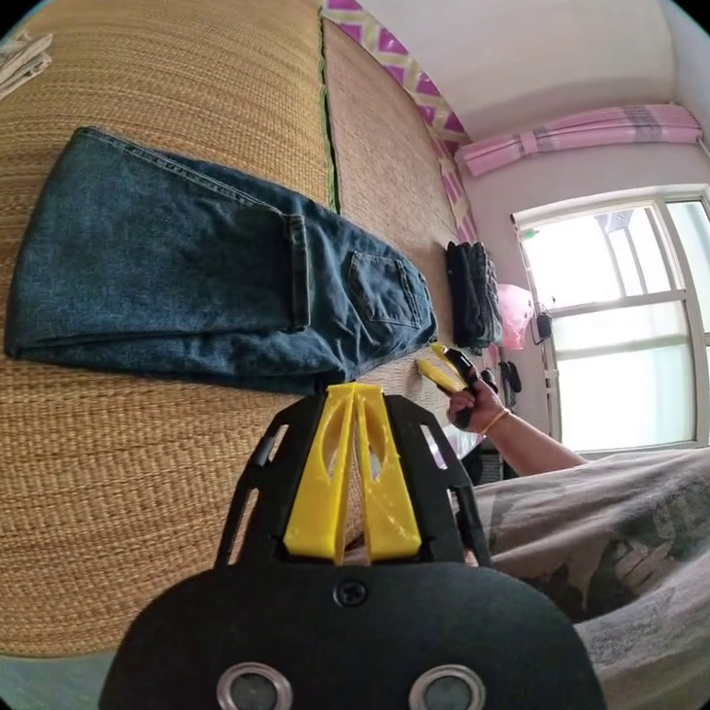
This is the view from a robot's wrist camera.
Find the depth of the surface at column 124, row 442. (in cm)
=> Approximately 21.1 cm.
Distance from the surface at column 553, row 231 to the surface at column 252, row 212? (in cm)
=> My estimate is 245.8 cm.
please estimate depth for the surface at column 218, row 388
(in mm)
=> Looks like 307 mm.
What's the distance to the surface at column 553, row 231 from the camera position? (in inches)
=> About 71.6 in from the camera.
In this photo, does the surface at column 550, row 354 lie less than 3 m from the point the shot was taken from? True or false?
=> true
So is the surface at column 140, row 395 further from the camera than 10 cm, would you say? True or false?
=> true
